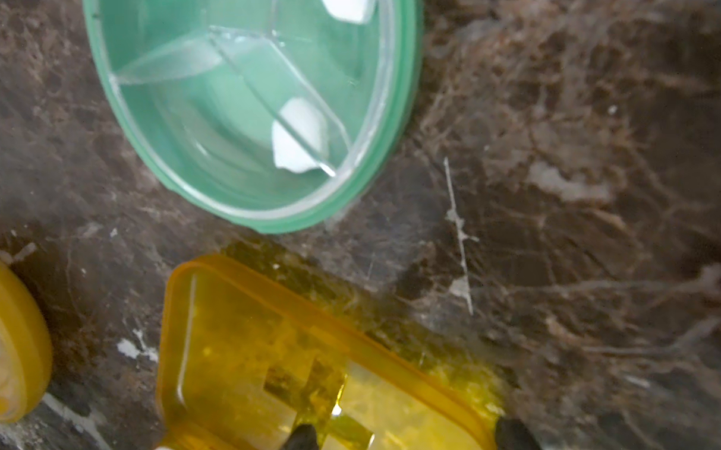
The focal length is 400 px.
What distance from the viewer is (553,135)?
0.073 metres

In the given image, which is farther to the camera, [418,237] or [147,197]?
[147,197]

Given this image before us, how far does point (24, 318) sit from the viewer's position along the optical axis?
0.529 feet

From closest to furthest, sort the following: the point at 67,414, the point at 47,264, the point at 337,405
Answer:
the point at 337,405 < the point at 47,264 < the point at 67,414

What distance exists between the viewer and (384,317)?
0.341 ft

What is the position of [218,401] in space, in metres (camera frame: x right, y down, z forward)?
(-0.047, 0.056, 0.144)

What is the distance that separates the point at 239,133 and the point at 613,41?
81 mm

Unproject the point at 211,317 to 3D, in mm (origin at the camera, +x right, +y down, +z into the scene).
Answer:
(-45, 27, 132)

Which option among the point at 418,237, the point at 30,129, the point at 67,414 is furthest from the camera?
the point at 67,414

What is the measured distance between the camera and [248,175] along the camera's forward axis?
0.309ft

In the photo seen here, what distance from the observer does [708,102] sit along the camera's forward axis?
0.060 meters

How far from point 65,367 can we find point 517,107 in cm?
20.3

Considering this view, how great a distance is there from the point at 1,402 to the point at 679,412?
0.235 meters

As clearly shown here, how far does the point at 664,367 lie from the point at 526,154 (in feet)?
0.167

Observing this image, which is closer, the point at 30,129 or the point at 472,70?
the point at 472,70

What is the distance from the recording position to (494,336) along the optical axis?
0.091m

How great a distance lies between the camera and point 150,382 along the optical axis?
0.160 metres

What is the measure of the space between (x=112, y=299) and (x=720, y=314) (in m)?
0.177

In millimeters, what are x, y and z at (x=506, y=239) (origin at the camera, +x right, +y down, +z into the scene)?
(32, 3, 83)

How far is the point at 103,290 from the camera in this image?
154 mm

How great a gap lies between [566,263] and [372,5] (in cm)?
6.1

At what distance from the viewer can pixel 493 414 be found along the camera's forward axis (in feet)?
0.323

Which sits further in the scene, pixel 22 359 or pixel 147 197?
pixel 22 359
